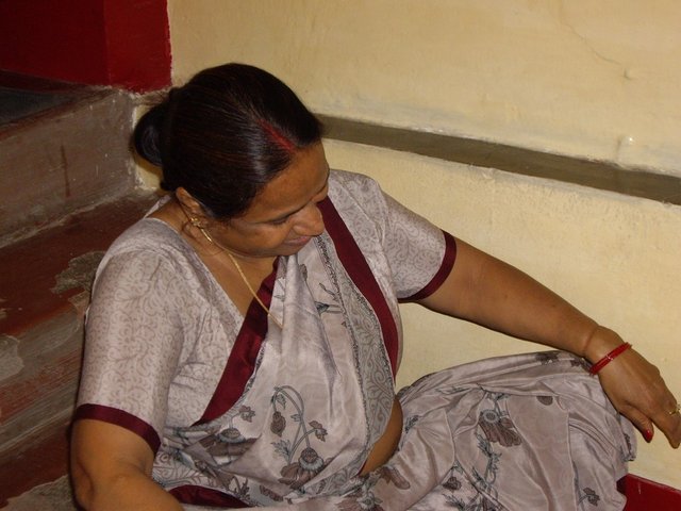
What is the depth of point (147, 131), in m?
1.52
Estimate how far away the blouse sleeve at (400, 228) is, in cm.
161.0
